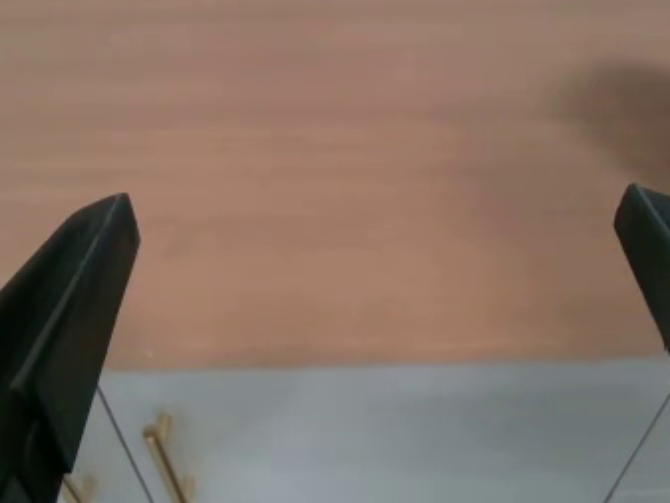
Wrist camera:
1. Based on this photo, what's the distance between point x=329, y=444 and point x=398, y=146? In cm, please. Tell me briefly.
It's about 25 centimetres.
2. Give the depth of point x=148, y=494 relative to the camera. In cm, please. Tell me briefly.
That's 54 centimetres.
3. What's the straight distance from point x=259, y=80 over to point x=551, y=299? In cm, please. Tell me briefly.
Around 35 centimetres, point to point.
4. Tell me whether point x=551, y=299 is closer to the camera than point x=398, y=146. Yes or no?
Yes.
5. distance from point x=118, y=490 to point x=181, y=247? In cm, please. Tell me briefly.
I get 22 centimetres.
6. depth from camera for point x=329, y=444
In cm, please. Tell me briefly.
It's about 48 centimetres away.
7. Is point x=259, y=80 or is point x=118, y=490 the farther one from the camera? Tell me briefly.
point x=259, y=80
